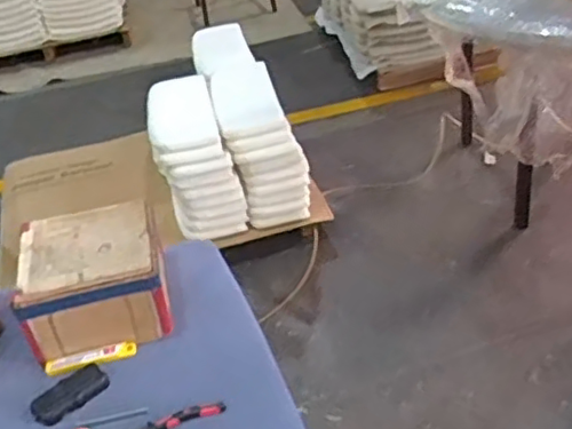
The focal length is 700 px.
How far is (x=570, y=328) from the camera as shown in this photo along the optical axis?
1.971 m

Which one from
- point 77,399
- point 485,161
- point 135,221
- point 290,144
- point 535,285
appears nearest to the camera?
point 77,399

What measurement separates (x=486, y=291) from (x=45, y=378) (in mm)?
1365

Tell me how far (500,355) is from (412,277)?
1.043 ft

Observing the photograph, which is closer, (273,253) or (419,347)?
(419,347)

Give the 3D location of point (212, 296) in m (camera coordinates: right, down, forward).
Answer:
(-0.122, 0.137, 1.162)

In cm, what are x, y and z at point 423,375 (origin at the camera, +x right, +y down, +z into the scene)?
(36.9, 43.1, 187.0)

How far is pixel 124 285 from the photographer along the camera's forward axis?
1.050 metres

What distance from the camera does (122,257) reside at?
1083mm

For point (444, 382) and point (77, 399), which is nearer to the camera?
point (77, 399)

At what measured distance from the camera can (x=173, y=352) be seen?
1066 millimetres

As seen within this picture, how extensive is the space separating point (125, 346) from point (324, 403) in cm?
90.1

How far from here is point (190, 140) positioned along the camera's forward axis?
8.042 feet

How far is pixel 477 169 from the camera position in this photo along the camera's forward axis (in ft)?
8.751

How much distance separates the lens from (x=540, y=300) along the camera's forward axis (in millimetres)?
2022

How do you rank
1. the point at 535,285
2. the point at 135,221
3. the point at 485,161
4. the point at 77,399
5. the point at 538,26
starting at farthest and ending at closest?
the point at 485,161 > the point at 535,285 > the point at 538,26 > the point at 135,221 > the point at 77,399

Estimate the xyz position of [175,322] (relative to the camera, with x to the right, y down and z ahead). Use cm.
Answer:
(-17.4, 17.0, 110.7)

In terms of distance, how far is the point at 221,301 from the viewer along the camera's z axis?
1155 millimetres

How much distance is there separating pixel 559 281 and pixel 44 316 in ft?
5.068

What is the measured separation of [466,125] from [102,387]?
210.1 cm

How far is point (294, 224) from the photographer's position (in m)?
2.469

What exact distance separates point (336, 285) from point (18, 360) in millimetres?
1024

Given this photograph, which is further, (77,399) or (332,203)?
(332,203)
